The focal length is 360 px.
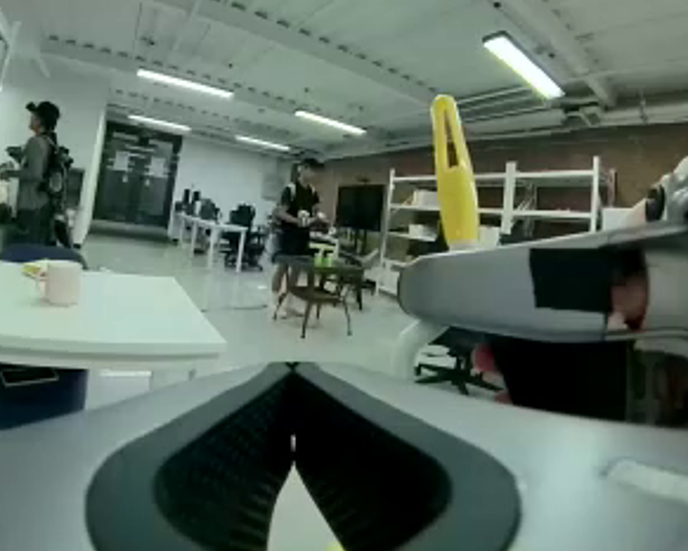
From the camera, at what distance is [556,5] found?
207.5 centimetres

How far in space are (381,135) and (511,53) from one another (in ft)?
9.48

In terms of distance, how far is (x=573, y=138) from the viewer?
380.1 centimetres

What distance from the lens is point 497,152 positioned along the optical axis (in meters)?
4.65

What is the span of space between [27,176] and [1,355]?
7.489 ft

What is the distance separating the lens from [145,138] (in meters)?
4.55

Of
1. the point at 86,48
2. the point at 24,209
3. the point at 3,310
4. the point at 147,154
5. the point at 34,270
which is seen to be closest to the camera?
the point at 3,310

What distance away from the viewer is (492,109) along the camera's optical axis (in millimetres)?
4003

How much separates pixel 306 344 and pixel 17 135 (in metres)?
4.70

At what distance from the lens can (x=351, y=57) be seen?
10.891ft

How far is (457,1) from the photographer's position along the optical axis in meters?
2.25

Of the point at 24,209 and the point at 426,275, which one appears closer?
the point at 426,275

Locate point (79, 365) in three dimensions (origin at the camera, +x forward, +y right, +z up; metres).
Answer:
(0.585, -0.495, -0.195)

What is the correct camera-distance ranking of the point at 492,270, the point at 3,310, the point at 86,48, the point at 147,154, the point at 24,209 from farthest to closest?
the point at 147,154
the point at 86,48
the point at 24,209
the point at 3,310
the point at 492,270

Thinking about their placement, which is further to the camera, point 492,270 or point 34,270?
point 34,270

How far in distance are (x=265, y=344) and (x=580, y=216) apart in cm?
331.0

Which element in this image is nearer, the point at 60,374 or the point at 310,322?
the point at 60,374

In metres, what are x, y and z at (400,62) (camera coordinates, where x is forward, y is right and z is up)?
(3.435, 0.675, 2.281)

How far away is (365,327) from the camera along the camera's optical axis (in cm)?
382.8

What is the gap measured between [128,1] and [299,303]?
12.172ft

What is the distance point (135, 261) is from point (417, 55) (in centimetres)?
436.6

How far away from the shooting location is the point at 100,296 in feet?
2.73

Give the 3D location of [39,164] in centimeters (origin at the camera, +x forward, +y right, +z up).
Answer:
(191.2, -216.3, 70.0)
